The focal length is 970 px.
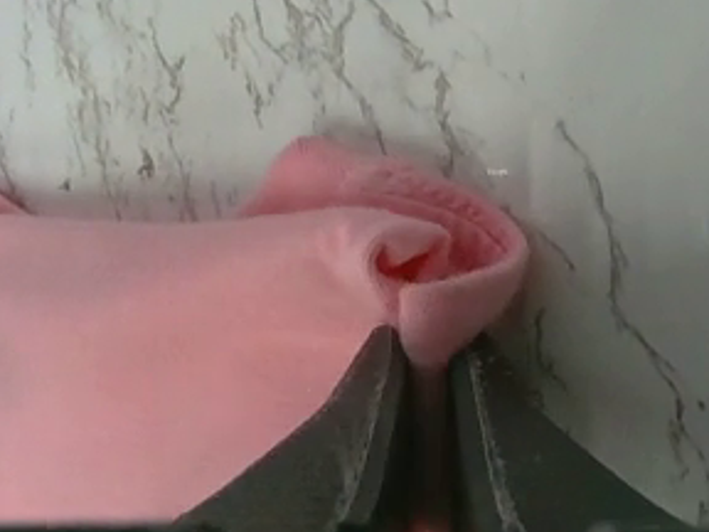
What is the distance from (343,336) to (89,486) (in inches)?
4.30

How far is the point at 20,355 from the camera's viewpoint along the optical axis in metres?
0.25

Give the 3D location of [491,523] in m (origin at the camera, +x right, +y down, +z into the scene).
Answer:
(0.012, 0.021, 0.081)

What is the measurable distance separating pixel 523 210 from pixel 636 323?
0.02 meters

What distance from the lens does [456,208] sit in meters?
0.15

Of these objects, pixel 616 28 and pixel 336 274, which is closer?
pixel 616 28

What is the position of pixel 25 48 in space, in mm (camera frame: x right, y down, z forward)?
(-80, -53, 240)

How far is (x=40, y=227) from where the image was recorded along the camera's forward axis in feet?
0.78

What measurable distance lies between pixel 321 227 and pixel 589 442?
0.06m

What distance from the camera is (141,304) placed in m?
0.21

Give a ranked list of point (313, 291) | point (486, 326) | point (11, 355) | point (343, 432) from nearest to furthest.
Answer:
1. point (343, 432)
2. point (486, 326)
3. point (313, 291)
4. point (11, 355)

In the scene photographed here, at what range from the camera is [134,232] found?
0.696 feet

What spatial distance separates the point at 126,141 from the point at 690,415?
0.14 m

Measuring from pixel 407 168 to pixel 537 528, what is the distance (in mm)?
86

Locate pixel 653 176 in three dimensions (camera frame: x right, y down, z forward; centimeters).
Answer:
(4.0, -1.2, 12.4)

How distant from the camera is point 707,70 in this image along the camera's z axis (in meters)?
0.12

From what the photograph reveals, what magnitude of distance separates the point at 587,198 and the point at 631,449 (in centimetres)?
3.6

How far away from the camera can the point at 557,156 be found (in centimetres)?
13.4

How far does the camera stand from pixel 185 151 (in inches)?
7.89

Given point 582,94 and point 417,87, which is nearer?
point 582,94

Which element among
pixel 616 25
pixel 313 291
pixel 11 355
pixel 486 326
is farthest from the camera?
pixel 11 355

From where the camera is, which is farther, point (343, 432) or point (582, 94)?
point (582, 94)

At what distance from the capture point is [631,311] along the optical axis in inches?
5.16
